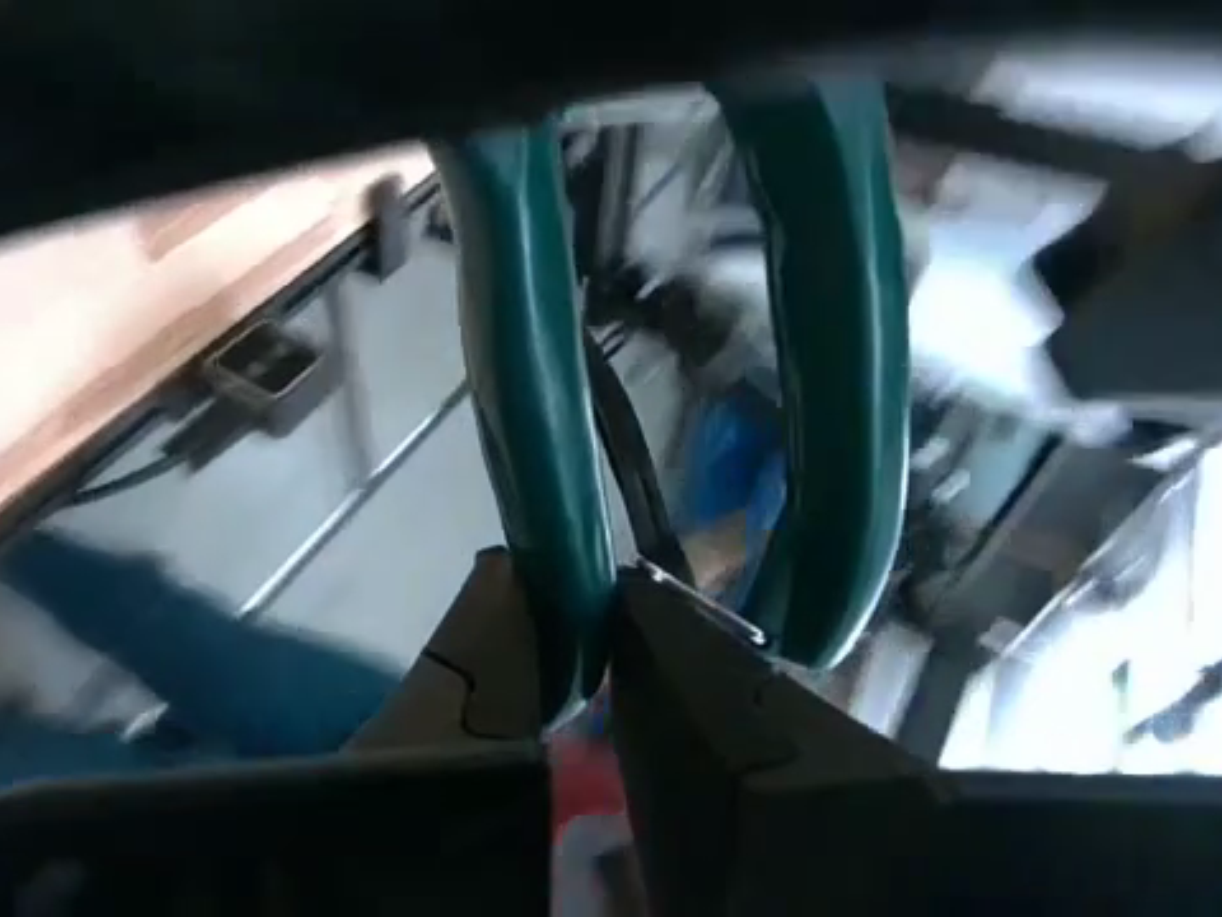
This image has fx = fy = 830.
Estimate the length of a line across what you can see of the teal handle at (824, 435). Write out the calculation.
Real size ≈ 6.6 cm
Opposite edges: (802, 85), (839, 659)
Size in the image = √((839 − 802)² + (659 − 85)²) = 575 px
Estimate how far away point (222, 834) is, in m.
0.035
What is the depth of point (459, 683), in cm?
7.1
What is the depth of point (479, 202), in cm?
7.7
